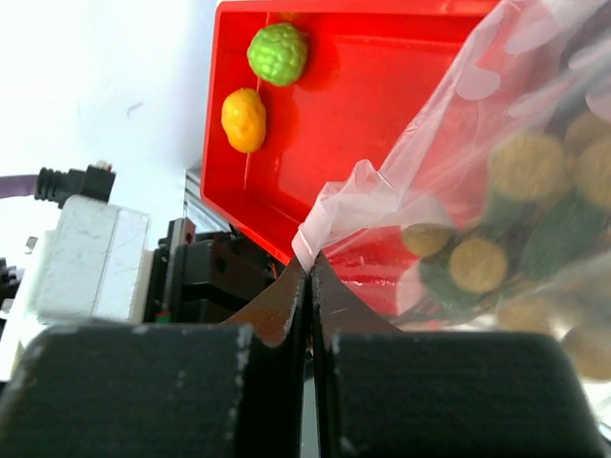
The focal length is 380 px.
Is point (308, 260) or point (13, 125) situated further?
point (13, 125)

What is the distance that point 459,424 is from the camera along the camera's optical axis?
1.27 inches

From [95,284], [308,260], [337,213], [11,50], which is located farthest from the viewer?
[11,50]

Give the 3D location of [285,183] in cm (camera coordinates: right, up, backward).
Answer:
(-3.0, 7.0, -57.1)

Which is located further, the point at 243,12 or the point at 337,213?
the point at 243,12

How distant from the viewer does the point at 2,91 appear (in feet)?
1.81

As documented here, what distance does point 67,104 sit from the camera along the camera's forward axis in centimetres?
60.9

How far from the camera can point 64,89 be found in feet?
1.96

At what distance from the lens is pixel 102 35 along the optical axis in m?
0.60

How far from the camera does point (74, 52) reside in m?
0.59

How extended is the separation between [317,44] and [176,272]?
0.41 metres

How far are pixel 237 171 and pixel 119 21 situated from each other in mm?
305

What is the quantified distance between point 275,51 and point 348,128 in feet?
0.41

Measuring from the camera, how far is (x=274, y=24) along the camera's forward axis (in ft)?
1.52

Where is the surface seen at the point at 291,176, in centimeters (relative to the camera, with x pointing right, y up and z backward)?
(-2.1, 8.0, -55.9)

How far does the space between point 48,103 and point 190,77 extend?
24.2cm

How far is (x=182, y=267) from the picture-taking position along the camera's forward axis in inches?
6.61
